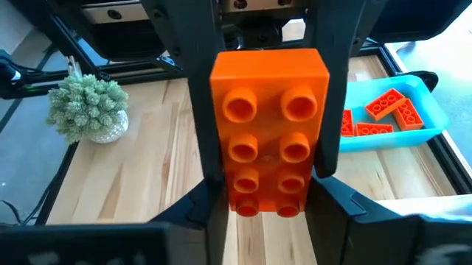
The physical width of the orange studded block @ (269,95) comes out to 31 mm.
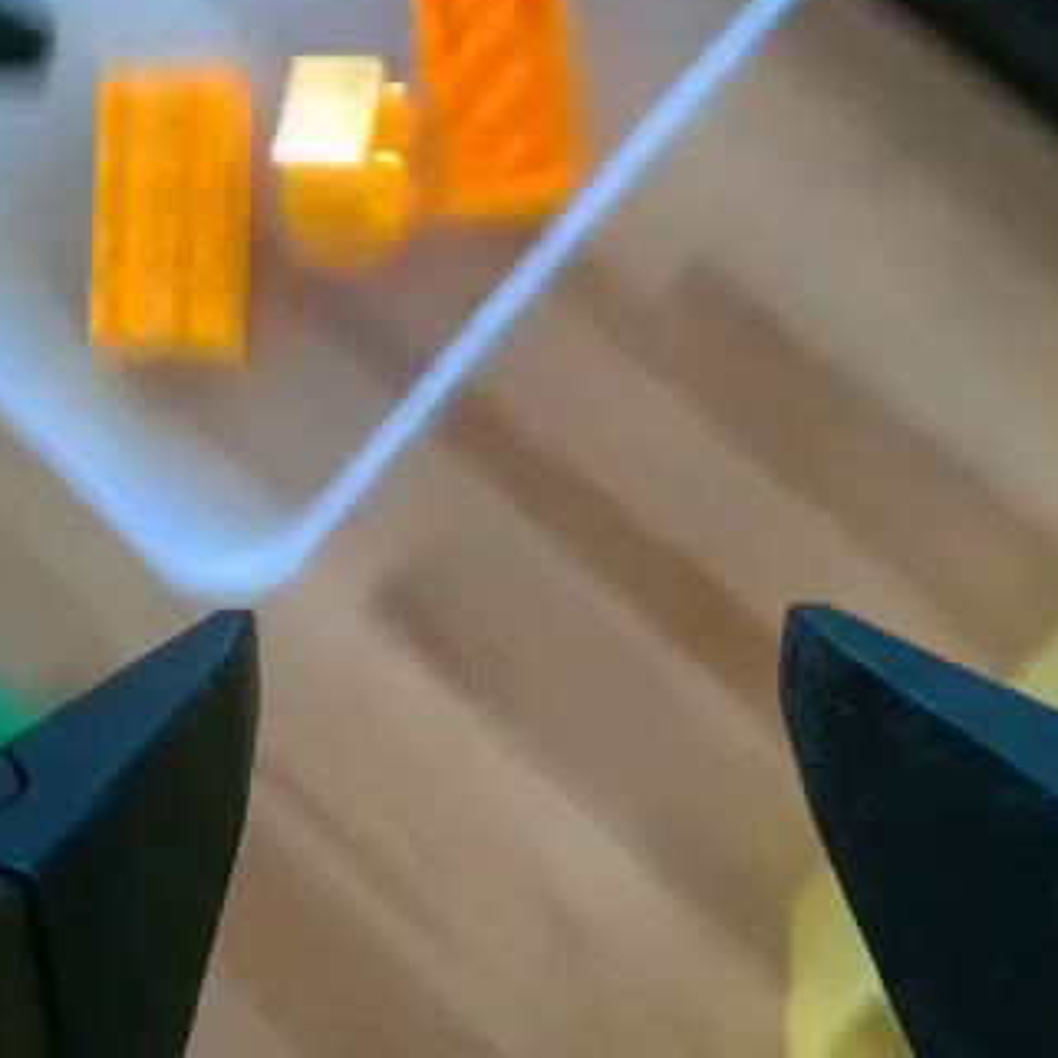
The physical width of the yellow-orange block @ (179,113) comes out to 34 mm.
